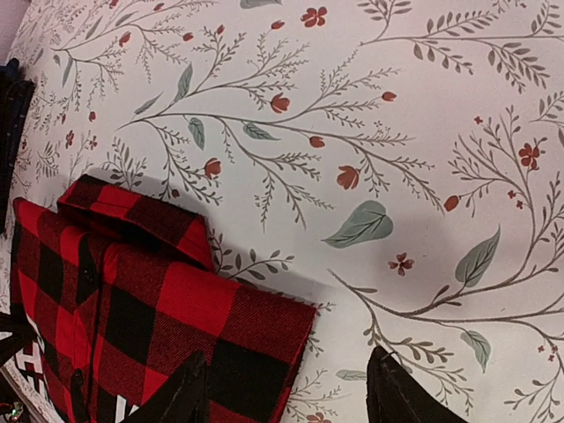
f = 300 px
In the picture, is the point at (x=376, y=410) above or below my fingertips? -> In the picture, the point at (x=376, y=410) is below the fingertips.
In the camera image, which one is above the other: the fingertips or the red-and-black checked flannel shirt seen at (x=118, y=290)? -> The red-and-black checked flannel shirt seen at (x=118, y=290) appears above the fingertips in the camera image.
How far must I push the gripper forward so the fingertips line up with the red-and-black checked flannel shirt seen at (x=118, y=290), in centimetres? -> About 6.0 centimetres along the axis.
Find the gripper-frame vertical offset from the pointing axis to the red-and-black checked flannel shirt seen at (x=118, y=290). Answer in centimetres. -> Move 2.3 centimetres down.
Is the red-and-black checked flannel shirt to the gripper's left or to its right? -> Left, I think.
